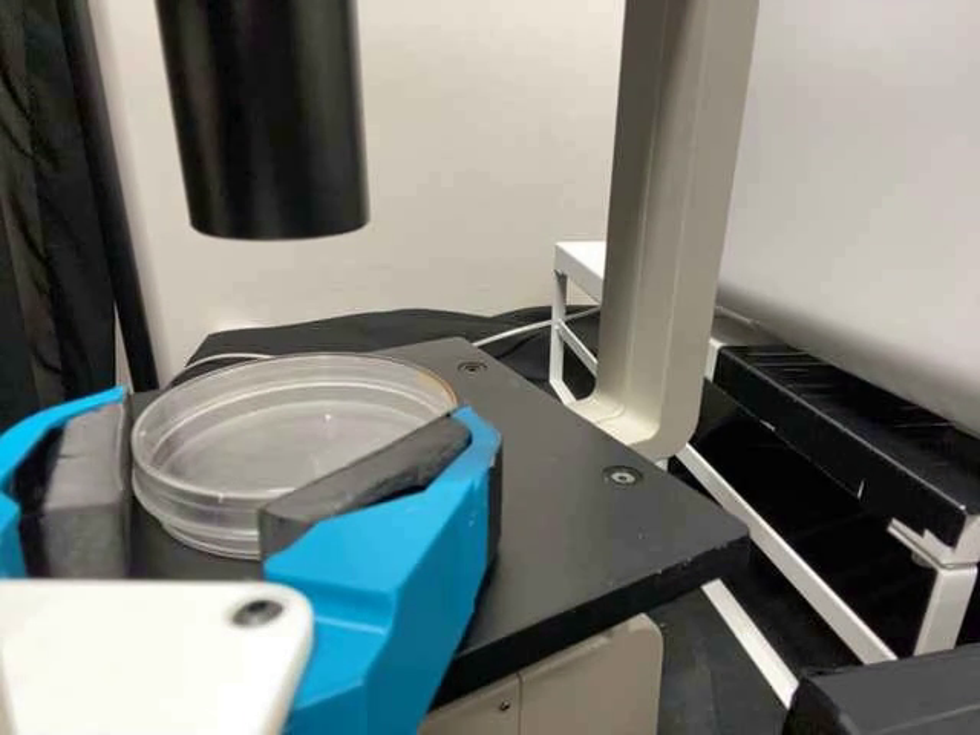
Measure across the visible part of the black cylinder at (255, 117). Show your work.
Real span ≈ 4.3 cm
Edge pixels: (174, 123), (362, 111)
Span in the image = √((362 - 174)² + (123 - 111)²) = 188 px
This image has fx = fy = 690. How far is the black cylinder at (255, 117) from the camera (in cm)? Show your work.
Depth = focal length · real span / span in the image = 690 · 4.3 / 188 = 15.8 cm
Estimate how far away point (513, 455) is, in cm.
22.8
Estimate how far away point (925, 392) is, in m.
0.269
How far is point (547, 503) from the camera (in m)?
0.203
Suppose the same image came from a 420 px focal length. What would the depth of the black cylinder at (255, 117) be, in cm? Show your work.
Depth = focal length · real span / span in the image = 420 · 4.3 / 188 = 9.6 cm
